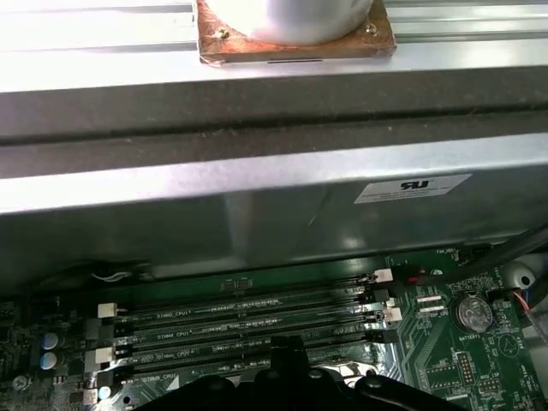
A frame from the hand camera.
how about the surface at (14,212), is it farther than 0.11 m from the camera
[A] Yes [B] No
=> B
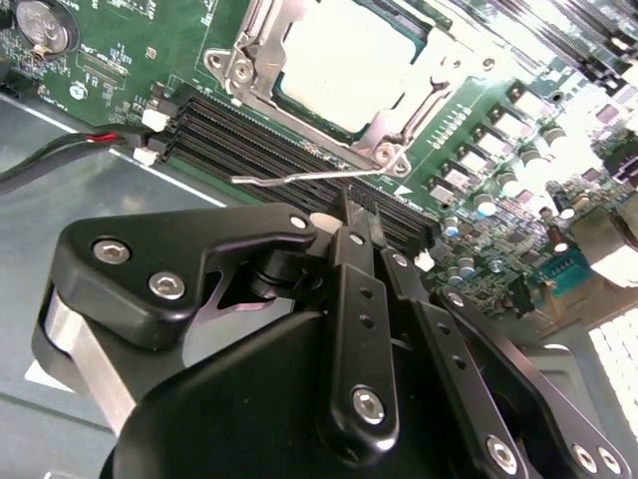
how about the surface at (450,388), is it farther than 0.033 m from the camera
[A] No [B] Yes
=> B
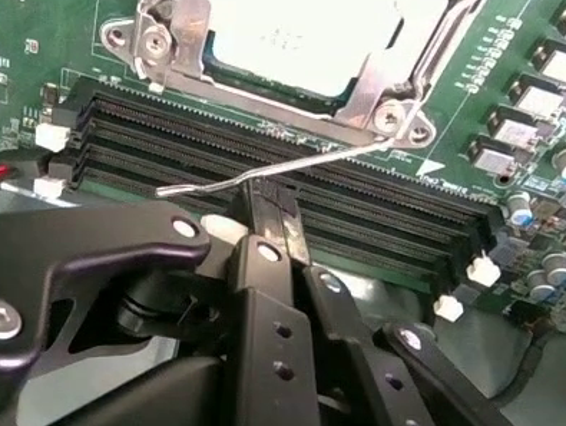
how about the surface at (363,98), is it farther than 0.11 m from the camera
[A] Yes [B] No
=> A
